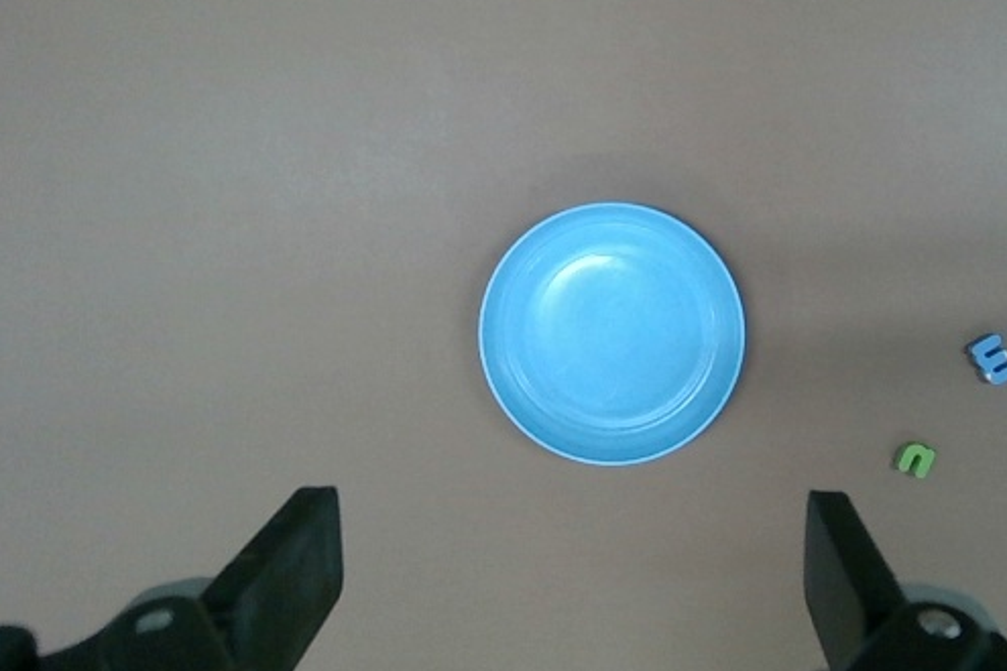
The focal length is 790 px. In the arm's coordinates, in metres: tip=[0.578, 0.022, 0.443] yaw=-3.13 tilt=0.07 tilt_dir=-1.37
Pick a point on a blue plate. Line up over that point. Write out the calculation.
Blue plate: pixel (613, 310)
Going straight down, the gripper lands at: (618, 306)
Error right in the picture ≈ -0.005 m
Error up in the picture ≈ -0.003 m
Picture right, in the arm's axes = (cos(yaw), sin(yaw)) = (cos(-3.13), sin(-3.13)) = (-1.000, -0.012)
Picture up, in the arm's axes = (-sin(yaw), cos(yaw)) = (0.012, -1.000)
Move = error right × picture right + error up × picture up = -0.005 × (-1.000, -0.012) + (-0.003) × (0.012, -1.000) = (0.005, 0.003) m
Goal = tip + move = (0.578, 0.022) + (0.005, 0.003) = (0.583, 0.025) m
Distance to move = √(0.005² + 0.003²) = 0.006 m
Already lined up (within 0.02 m)? 0.006 < 0.02, so yes
